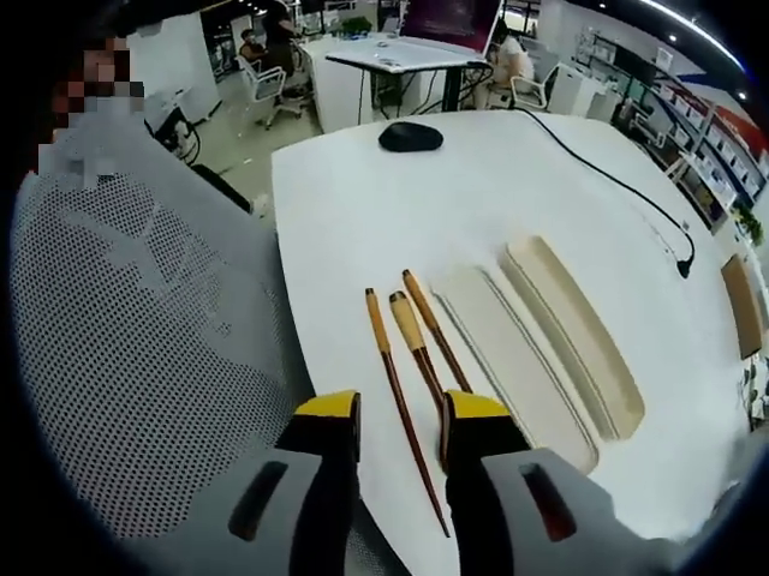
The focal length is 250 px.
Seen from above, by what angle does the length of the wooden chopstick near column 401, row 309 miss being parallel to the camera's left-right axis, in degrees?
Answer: 69°
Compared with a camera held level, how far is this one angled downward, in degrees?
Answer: 61°
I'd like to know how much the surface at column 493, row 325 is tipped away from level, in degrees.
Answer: 0°
